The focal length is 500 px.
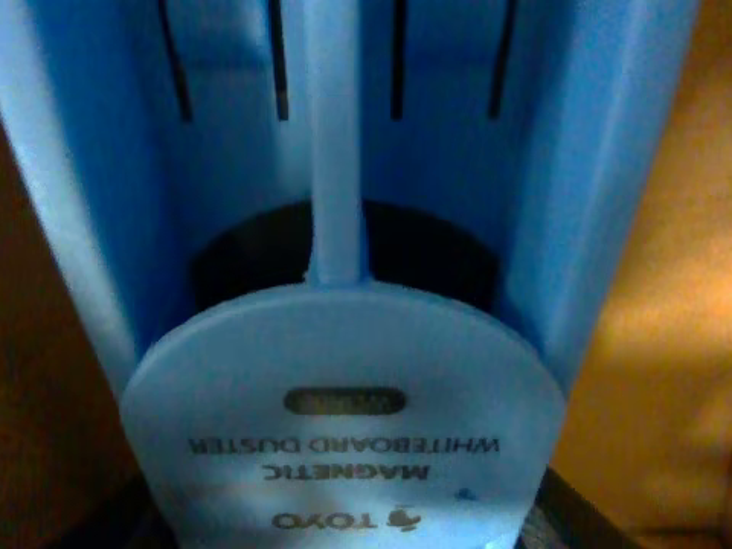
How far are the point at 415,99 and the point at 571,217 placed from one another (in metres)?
0.026

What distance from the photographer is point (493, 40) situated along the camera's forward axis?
63 mm

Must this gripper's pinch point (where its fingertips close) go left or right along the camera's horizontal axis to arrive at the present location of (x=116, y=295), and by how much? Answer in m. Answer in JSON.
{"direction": "left", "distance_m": 0.026}

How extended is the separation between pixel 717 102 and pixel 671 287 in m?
0.037

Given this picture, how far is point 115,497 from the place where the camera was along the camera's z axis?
2.54 inches

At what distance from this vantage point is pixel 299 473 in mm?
64

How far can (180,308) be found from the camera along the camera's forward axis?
0.236ft

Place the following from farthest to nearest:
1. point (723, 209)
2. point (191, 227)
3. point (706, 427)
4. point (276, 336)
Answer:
point (706, 427)
point (723, 209)
point (191, 227)
point (276, 336)

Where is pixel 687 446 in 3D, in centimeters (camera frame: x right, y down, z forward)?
(7.8, 4.2, 12.2)

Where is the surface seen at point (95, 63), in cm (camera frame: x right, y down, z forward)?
(-3.1, -2.4, 5.5)

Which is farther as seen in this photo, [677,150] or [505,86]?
[677,150]

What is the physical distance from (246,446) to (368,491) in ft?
0.057

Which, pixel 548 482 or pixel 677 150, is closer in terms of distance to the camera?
pixel 548 482

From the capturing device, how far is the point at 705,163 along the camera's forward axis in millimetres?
94

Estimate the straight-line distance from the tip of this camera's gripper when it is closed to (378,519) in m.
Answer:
0.027

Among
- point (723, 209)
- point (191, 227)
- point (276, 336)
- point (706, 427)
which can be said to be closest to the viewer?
point (276, 336)

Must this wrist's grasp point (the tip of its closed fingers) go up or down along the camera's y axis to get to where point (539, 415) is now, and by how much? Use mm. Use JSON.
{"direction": "up", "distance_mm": 18}

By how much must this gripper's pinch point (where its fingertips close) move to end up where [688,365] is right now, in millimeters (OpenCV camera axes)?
(76, -14, 18)

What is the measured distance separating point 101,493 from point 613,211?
11.4 cm

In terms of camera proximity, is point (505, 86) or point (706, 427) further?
point (706, 427)

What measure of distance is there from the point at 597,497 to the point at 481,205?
100 mm

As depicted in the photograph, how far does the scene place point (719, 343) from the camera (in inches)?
4.33

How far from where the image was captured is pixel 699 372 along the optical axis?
0.114 m

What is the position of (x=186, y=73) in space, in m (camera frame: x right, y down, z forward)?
(-0.024, -0.027, 0.065)

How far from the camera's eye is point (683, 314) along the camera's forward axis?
0.108 metres

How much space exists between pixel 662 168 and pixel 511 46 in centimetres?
5.0

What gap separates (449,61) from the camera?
0.064 metres
